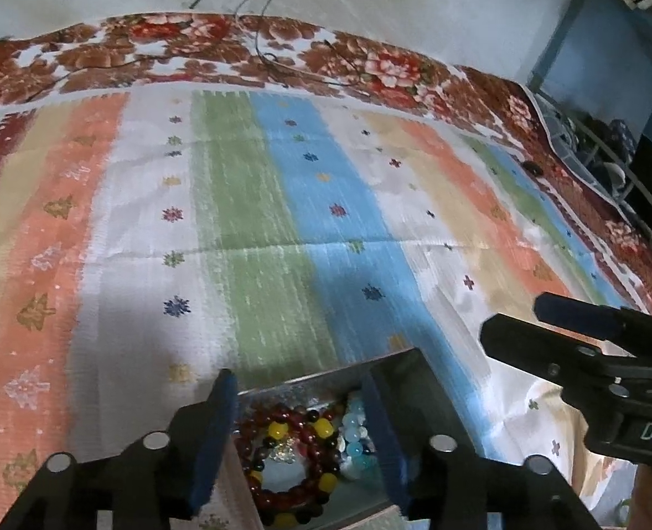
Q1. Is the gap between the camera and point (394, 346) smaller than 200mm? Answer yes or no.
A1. no

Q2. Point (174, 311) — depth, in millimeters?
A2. roughly 257mm

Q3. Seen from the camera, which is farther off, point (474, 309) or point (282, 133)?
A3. point (282, 133)

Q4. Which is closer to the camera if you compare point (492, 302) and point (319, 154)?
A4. point (492, 302)

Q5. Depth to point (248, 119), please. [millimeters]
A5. roughly 502mm

